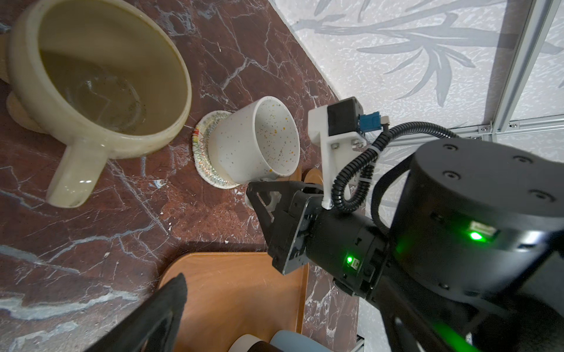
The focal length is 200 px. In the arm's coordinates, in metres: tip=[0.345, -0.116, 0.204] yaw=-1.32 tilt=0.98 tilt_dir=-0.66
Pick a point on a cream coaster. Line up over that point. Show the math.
Cream coaster: pixel (203, 158)
Spot straight below the gripper: (143, 234)
Error right in the picture ≈ 0.061 m
Error up in the picture ≈ 0.085 m
Picture right, in the arm's axes = (cos(yaw), sin(yaw)) = (cos(-1.32), sin(-1.32)) = (0.248, -0.969)
Picture up, in the arm's axes = (-sin(yaw), cos(yaw)) = (0.969, 0.248)
Move = error right * picture right + error up * picture up = 0.061 * (0.248, -0.969) + 0.085 * (0.969, 0.248) = (0.097, -0.038) m
Goal = tip + move = (0.345, -0.116) + (0.097, -0.038) = (0.442, -0.154) m
Distance to move = sqrt(0.097^2 + (-0.038)^2) = 0.104 m
Already lined up (within 0.02 m)? 0.104 >= 0.02, so no
